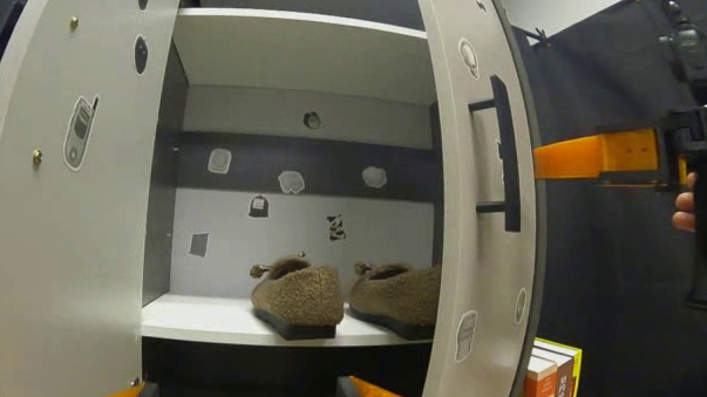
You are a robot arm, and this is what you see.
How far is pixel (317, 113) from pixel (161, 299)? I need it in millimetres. About 463 millimetres
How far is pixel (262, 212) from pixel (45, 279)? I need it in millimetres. About 497 millimetres
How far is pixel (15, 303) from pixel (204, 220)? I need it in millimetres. About 507 millimetres
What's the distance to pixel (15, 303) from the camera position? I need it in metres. About 0.119 metres
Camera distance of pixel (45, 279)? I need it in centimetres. About 15.0 centimetres
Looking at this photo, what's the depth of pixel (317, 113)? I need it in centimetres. About 68.2 centimetres
